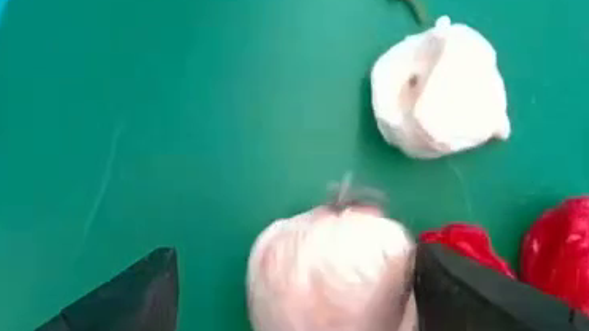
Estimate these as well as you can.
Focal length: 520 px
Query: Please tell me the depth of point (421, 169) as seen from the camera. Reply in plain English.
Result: It's roughly 5.9 inches from the lens.
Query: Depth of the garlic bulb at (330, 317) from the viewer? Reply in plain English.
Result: 3.7 inches from the camera.
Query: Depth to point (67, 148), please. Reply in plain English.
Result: Close to 5.3 inches.
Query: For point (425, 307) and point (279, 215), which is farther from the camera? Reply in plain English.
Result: Looks like point (279, 215).
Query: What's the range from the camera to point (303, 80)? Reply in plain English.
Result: The camera is 5.9 inches from point (303, 80).
